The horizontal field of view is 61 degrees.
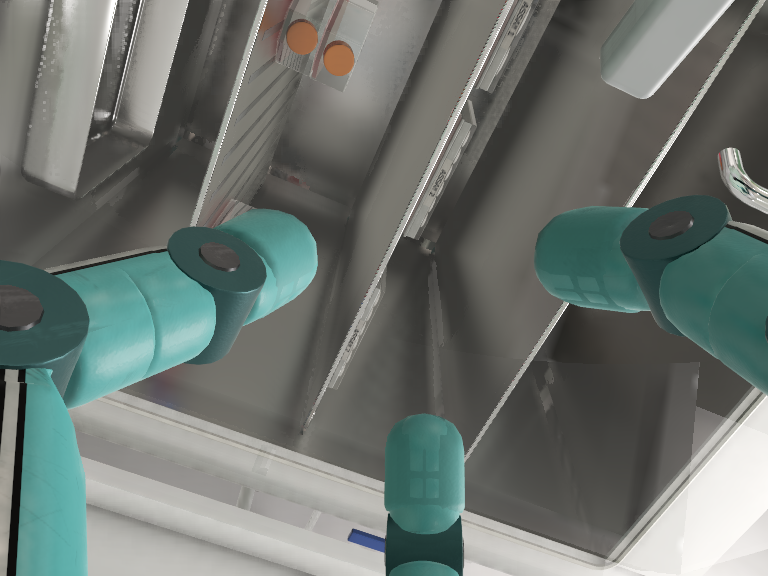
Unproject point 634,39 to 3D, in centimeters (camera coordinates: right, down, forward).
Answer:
(7.8, -7.7, 20.4)

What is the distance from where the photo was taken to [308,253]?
0.125 m

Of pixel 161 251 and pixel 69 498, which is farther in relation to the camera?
pixel 161 251

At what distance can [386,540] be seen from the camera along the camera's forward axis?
0.471 feet

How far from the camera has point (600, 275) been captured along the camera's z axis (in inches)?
4.44

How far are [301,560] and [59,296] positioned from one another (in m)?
0.549

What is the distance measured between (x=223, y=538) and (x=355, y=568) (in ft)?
0.388

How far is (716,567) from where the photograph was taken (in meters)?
1.247

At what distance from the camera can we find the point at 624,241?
0.108 meters

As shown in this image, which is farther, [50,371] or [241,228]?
[241,228]

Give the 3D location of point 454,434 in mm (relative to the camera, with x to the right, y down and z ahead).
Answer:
(16, 34, 151)

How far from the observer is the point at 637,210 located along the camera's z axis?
11.3cm

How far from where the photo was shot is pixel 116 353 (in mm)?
86

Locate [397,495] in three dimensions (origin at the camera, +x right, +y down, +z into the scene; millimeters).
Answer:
(3, 47, 147)

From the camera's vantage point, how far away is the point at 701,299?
0.299ft

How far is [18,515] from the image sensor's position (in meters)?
0.059

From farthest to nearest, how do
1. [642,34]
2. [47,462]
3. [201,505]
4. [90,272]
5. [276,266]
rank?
1. [201,505]
2. [642,34]
3. [276,266]
4. [90,272]
5. [47,462]

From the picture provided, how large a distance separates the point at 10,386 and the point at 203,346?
0.036 metres

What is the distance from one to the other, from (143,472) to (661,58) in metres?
0.865

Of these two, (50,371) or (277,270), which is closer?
(50,371)

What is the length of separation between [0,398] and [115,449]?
926mm

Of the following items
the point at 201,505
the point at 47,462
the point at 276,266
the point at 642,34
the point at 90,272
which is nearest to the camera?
the point at 47,462
